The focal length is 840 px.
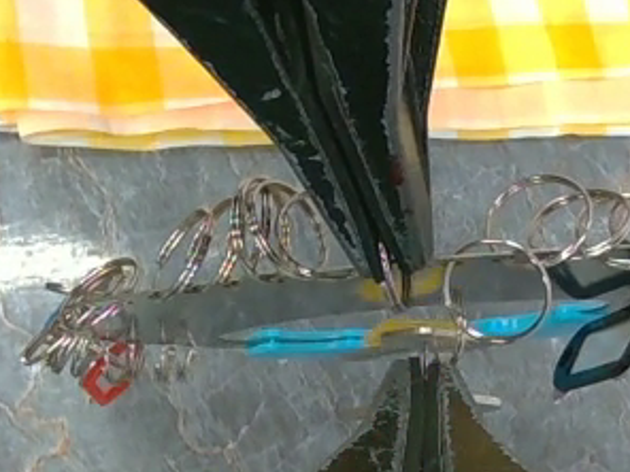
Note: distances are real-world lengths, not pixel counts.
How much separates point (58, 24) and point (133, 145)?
0.187ft

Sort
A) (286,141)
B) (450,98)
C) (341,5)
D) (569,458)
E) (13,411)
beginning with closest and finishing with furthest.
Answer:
(341,5) → (286,141) → (13,411) → (569,458) → (450,98)

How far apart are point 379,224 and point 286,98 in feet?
0.12

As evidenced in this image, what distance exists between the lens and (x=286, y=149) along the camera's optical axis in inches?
5.18

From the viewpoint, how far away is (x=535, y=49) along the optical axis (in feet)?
1.30

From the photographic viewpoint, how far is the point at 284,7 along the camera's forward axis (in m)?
0.11

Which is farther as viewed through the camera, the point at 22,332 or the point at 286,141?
the point at 22,332

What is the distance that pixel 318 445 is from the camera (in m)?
0.33

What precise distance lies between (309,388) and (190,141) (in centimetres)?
11.4

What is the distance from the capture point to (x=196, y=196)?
0.35 m

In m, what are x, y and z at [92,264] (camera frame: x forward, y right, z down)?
(0.342, -0.086, 0.012)

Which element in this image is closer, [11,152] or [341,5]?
[341,5]

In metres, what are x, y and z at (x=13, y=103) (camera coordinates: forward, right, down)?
(0.342, -0.114, -0.051)

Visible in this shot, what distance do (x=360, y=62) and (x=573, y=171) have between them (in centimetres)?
29.5

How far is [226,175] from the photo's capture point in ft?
1.18

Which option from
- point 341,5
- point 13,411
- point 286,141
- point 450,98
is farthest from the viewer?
point 450,98

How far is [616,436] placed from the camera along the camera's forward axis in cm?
35.3

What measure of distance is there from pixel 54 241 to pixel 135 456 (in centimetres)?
8.9

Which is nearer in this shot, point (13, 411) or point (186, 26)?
point (186, 26)

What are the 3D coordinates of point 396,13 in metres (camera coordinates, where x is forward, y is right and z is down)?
(0.108, 0.011, -0.029)

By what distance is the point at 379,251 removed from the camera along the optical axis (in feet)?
0.51

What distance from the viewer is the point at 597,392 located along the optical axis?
35.7cm
